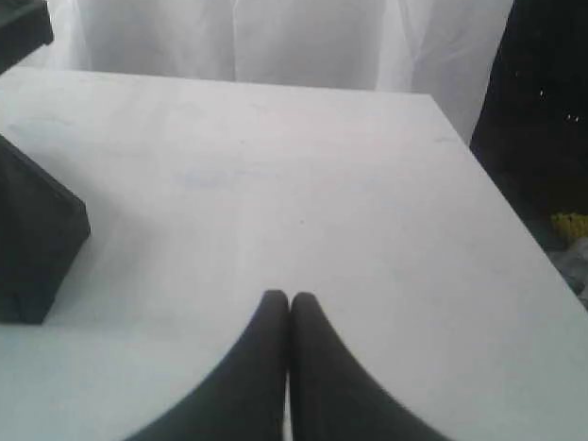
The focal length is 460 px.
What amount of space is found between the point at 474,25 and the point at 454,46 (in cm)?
4.1

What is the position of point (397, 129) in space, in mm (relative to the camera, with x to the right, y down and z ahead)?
(135, -118, 605)

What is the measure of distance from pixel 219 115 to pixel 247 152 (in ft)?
0.339

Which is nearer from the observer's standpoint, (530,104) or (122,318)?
(122,318)

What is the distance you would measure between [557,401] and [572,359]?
4.2 cm

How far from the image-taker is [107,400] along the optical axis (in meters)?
0.278

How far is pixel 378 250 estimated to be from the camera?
40.5 centimetres

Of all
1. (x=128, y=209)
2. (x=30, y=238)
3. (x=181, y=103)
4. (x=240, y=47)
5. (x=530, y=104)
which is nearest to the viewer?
(x=30, y=238)

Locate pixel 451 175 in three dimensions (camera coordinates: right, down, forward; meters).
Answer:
(0.175, -0.050, 0.517)

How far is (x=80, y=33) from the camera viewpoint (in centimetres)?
75.5

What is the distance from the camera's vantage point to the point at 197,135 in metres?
0.553

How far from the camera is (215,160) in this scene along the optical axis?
0.509m

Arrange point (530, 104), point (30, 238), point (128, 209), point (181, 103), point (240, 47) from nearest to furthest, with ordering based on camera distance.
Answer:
point (30, 238) → point (128, 209) → point (181, 103) → point (240, 47) → point (530, 104)

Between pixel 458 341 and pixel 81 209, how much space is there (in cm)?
30.3

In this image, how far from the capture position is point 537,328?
347mm

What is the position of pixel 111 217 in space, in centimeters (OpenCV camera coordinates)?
(-16.2, -0.3, 41.5)

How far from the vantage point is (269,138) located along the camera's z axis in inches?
22.02

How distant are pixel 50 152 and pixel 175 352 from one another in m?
0.306

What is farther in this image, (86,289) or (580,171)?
(580,171)

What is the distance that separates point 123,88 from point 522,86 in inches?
71.11

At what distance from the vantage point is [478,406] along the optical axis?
29.3 cm

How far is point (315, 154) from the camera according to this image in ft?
1.755
